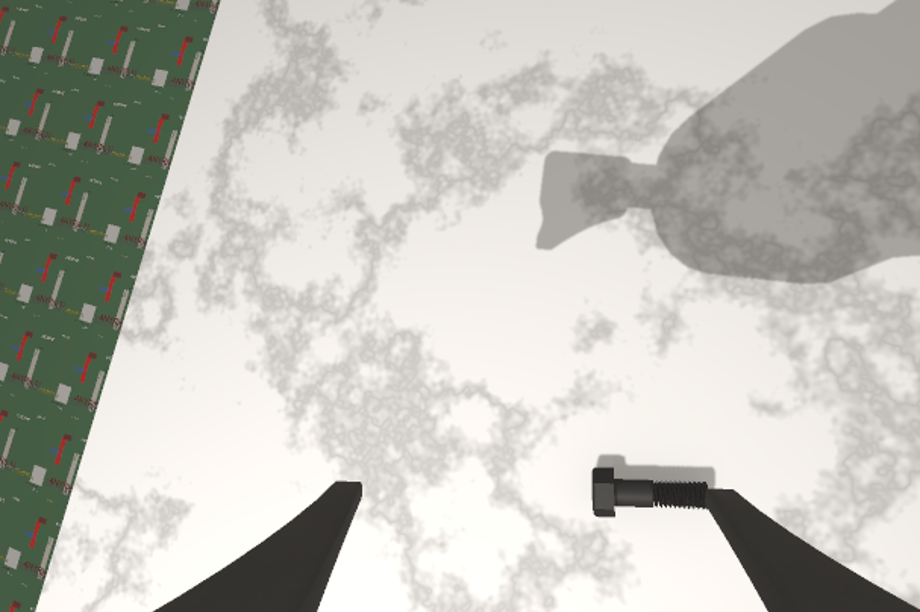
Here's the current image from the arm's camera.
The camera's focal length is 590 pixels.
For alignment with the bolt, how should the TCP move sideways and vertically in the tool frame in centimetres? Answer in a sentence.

You point straight at the bolt after moving 5.3 cm to the right and 5.7 cm down.

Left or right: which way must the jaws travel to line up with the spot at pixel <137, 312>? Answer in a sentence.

For alignment with the spot at pixel <137, 312>, the direction of travel is left.

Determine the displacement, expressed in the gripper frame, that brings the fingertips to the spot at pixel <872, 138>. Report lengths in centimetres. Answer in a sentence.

The TCP reaches the spot at pixel <872, 138> after a tool-frame translation of 15.8 cm to the right, 9.2 cm up and 14.5 cm forward.

